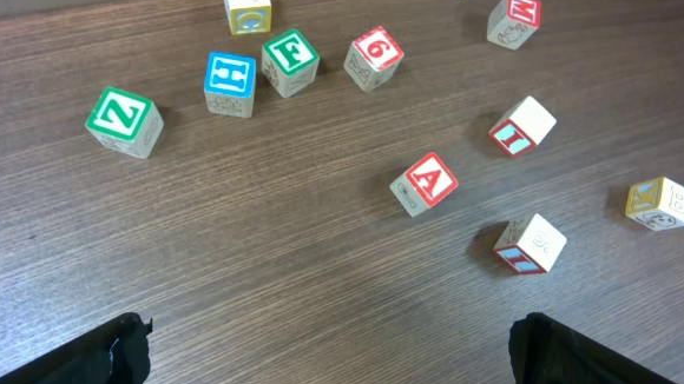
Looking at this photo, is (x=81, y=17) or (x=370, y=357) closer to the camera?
(x=370, y=357)

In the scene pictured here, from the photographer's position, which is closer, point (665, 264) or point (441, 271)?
point (441, 271)

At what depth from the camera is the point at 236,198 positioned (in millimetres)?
256

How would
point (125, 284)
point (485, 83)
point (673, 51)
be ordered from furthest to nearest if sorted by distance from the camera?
point (673, 51), point (485, 83), point (125, 284)

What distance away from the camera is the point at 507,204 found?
0.978 feet

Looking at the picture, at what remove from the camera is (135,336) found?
8.9 centimetres

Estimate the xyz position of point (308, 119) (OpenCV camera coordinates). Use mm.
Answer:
(-25, -53, 282)

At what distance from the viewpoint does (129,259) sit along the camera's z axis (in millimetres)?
232

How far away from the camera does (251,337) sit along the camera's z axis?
9.24 inches

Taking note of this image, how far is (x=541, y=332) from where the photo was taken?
0.09 metres

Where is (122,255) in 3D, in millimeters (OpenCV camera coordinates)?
(-135, 39, 232)

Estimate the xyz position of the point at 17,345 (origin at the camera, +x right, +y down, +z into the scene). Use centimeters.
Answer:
(-18.1, 8.6, 20.8)

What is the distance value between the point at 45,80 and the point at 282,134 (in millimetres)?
160

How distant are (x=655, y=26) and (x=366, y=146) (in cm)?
34.7

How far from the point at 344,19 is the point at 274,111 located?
103 mm

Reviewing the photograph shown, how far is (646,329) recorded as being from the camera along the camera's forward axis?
29.4cm

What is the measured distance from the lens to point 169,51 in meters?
0.27

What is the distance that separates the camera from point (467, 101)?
12.48 inches

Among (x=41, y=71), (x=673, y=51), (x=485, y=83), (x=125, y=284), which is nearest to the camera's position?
(x=125, y=284)

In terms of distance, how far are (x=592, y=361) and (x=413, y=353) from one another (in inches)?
7.77

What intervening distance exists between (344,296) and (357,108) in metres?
0.14

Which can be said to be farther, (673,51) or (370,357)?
(673,51)

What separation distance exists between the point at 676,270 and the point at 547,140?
0.15 m
